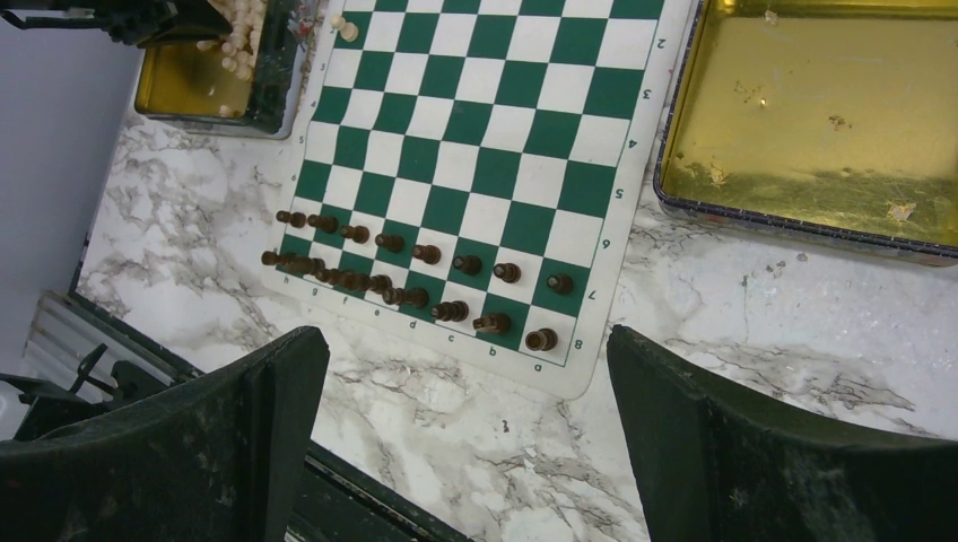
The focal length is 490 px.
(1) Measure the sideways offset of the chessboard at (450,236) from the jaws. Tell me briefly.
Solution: My estimate is 0.020 metres left.
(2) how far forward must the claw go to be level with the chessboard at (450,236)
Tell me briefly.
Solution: Approximately 0.201 metres.
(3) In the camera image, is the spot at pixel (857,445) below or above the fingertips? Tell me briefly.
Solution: In the camera image, the spot at pixel (857,445) is below the fingertips.
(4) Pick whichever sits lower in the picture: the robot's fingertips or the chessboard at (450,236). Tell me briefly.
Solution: The robot's fingertips are lower in the picture.
